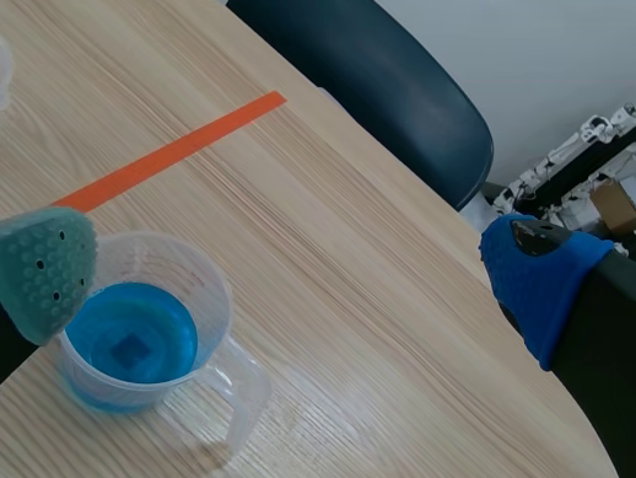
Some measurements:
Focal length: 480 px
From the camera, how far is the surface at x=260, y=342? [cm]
38.1

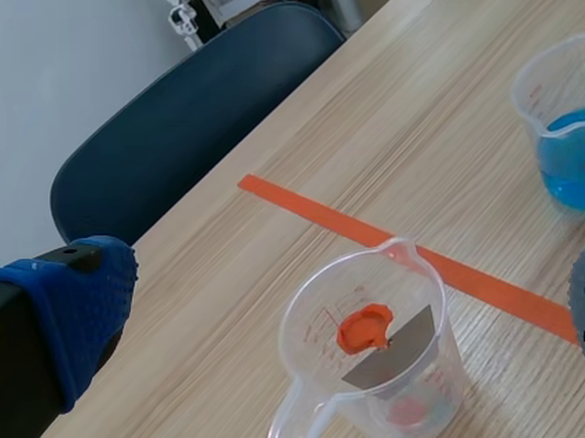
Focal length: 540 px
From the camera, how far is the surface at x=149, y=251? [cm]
57.8

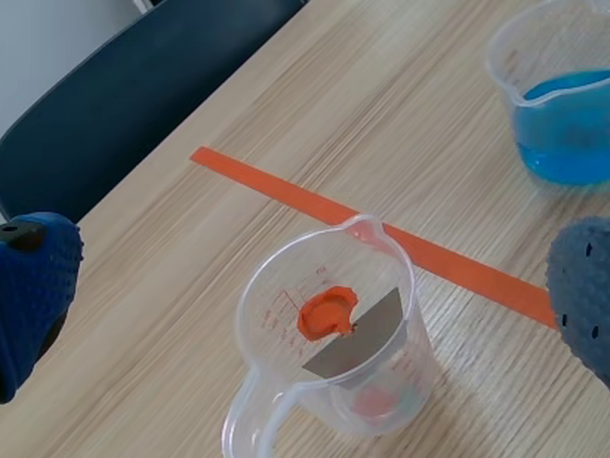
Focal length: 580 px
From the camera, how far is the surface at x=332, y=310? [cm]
16.0

